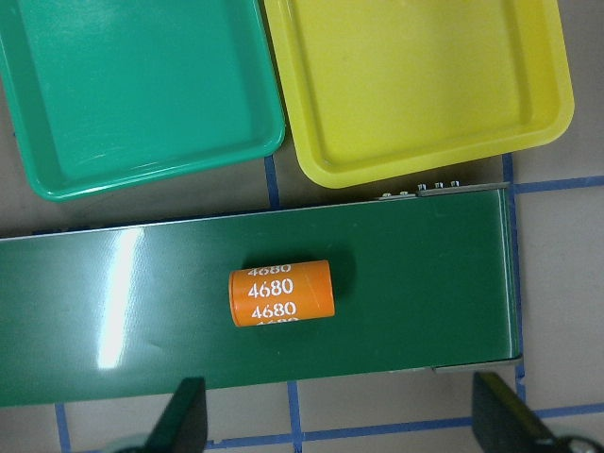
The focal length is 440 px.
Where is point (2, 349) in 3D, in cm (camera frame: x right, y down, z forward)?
(-26.6, 10.9, 38.5)

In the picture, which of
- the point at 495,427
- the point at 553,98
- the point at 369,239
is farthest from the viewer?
the point at 553,98

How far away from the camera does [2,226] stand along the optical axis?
0.445 meters

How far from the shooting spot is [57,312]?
0.383 meters

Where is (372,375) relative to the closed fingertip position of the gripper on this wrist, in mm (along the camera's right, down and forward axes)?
(59, 97, 297)

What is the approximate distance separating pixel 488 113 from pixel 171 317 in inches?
14.05

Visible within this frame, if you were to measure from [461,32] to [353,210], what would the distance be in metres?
0.215

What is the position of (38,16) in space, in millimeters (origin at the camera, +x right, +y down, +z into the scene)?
(-260, -206, 426)

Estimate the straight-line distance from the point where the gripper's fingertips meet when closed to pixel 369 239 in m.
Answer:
0.226

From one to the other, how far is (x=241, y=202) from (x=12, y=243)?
0.203 m

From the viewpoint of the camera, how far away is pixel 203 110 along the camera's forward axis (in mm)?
433

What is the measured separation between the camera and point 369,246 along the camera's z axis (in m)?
0.378

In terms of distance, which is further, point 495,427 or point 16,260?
point 16,260

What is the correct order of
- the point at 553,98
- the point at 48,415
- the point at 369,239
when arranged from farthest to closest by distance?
the point at 48,415 → the point at 553,98 → the point at 369,239

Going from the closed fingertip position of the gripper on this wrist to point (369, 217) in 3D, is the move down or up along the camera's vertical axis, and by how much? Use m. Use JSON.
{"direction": "up", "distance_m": 0.065}

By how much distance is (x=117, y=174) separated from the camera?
431 millimetres

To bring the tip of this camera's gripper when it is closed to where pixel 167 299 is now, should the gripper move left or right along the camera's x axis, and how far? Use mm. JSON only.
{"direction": "left", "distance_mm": 130}

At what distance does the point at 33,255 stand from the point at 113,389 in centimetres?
13.6

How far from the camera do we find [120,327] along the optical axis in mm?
383

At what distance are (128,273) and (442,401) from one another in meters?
0.338

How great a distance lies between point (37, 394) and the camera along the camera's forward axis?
38.6 cm

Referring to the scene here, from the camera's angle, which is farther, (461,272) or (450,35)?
(450,35)

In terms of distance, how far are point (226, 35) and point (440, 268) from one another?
0.979 ft

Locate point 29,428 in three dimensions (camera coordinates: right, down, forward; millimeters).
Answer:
(-292, 215, 463)

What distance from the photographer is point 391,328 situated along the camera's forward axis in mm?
382

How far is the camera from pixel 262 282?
1.141 feet
